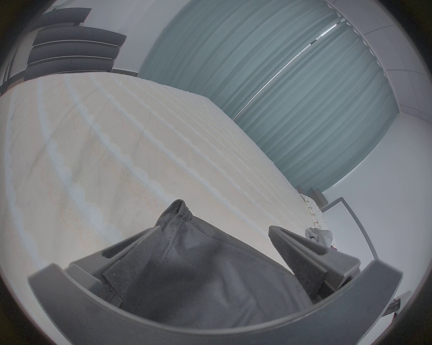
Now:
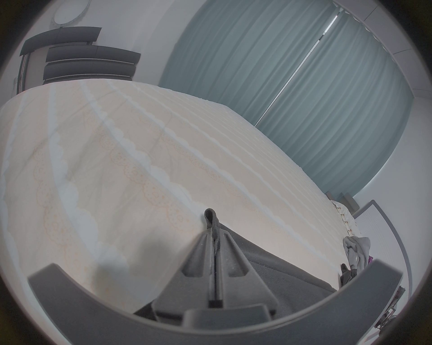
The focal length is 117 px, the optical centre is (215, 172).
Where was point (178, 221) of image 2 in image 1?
[154, 207]
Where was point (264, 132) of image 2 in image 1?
[241, 126]
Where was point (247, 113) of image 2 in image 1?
[227, 106]
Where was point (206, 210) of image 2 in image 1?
[176, 200]
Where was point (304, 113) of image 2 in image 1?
[282, 112]
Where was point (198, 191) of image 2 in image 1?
[169, 185]
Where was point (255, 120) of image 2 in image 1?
[234, 114]
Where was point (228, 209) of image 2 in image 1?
[191, 199]
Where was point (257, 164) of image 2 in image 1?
[224, 161]
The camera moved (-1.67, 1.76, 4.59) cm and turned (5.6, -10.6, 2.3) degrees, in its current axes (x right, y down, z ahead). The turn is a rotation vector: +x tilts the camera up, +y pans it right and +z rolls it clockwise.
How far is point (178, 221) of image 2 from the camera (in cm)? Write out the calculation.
In image 1: (154, 207)
Lens distortion: too large to triangulate
Depth: about 8.9 cm
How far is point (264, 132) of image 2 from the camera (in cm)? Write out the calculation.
In image 1: (241, 126)
Lens distortion: small
Corrected for the turn = (241, 126) rotated by (-5.6, 10.6, -2.3) degrees = (262, 135)
Disparity in y = 135 - 132 = 3 px, too small to triangulate
Depth: about 124.4 cm
